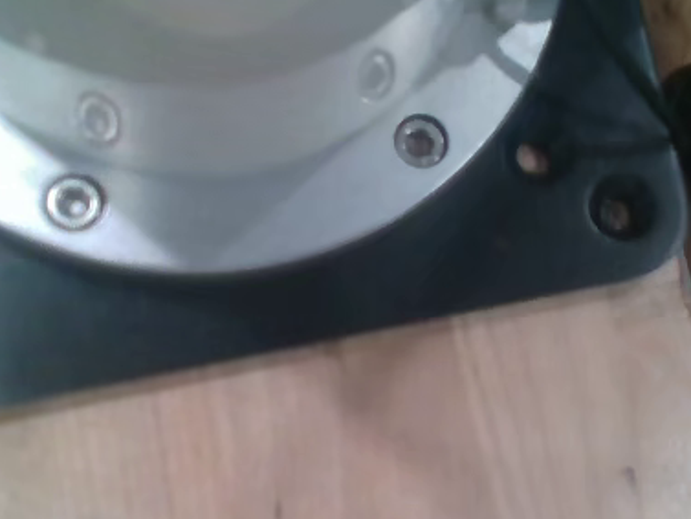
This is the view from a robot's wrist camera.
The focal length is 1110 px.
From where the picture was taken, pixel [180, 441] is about 182 millimeters away.
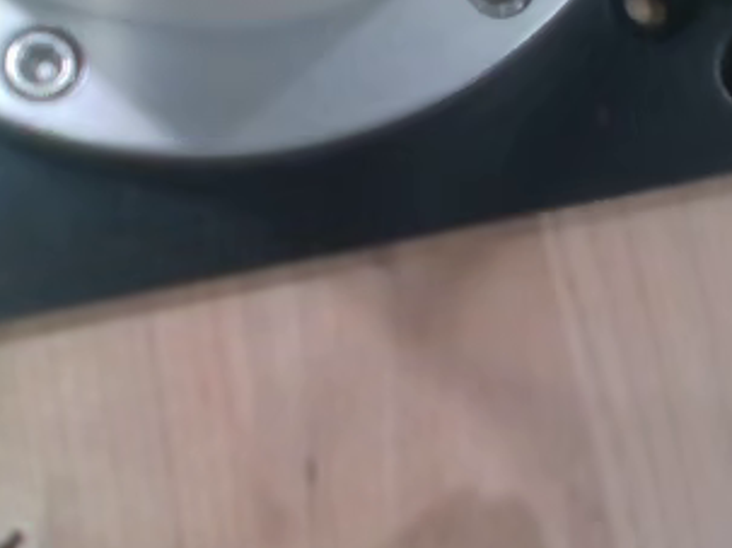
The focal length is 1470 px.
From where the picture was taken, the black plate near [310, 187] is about 183 millimeters away.
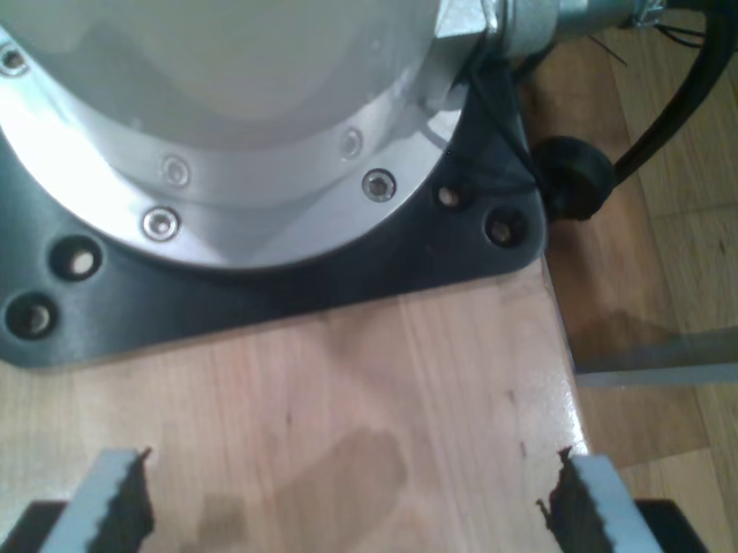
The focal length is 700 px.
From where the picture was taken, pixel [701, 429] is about 981 millimeters away.
